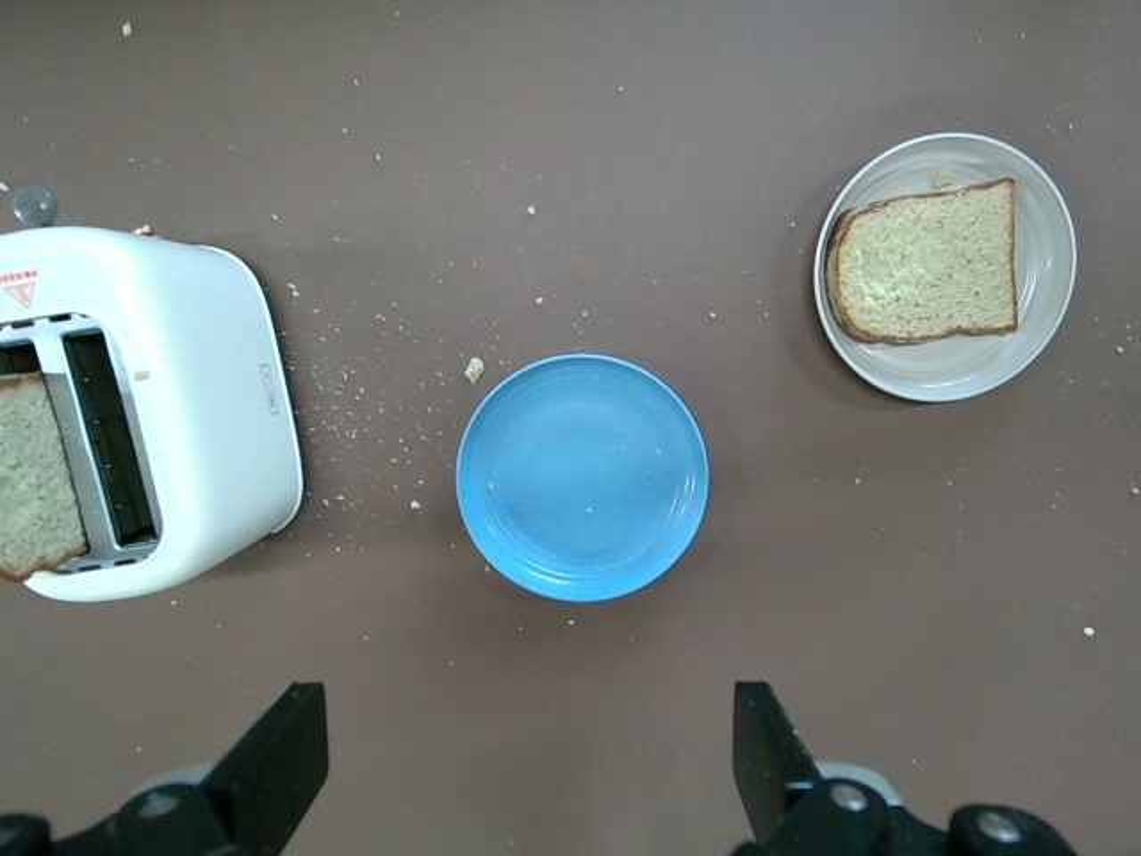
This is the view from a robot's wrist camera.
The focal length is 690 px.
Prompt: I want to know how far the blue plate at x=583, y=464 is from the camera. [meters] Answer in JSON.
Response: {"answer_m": 0.558}

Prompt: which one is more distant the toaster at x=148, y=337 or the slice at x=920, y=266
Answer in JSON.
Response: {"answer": "slice"}

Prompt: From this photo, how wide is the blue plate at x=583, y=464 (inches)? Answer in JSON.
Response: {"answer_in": 7.8}

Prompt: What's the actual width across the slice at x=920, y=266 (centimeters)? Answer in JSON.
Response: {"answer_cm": 14.1}

